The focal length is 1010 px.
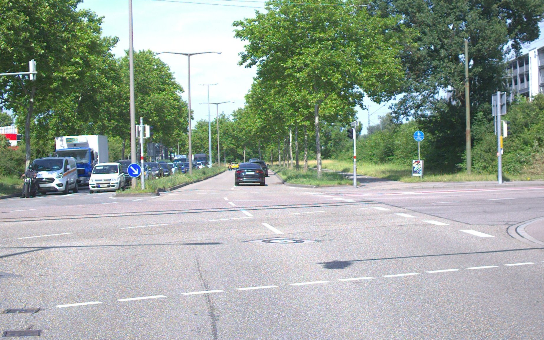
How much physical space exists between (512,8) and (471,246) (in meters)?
52.6

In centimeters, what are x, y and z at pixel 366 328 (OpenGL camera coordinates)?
(81, -136, -870)

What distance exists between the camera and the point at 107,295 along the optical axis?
34.9 feet

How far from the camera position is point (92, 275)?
12.3m

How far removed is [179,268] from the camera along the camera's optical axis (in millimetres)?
13099

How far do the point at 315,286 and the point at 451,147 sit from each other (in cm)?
5973

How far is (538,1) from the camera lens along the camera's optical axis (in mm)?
65135

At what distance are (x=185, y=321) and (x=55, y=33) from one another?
42872 mm

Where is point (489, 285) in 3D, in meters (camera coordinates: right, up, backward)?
(2.45, -1.29, -11.37)

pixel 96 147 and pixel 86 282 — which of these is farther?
pixel 96 147

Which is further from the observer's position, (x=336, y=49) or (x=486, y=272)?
(x=336, y=49)

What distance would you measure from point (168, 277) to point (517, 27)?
52702 millimetres

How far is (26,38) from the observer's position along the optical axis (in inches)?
1831

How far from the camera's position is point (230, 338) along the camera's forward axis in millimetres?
8177

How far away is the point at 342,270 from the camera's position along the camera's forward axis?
12.8 metres

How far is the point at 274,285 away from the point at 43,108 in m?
54.2

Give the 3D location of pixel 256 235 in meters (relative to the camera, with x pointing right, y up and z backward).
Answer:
(-0.28, -1.18, -18.28)

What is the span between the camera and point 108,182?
50.7 m

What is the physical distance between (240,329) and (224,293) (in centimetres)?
206

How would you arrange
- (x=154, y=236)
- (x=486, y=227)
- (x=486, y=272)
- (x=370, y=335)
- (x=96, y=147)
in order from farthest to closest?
(x=96, y=147) > (x=486, y=227) > (x=154, y=236) > (x=486, y=272) > (x=370, y=335)

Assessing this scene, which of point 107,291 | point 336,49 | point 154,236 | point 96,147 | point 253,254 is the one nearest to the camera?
point 107,291

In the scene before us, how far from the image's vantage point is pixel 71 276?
12332mm

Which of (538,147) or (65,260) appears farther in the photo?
(538,147)
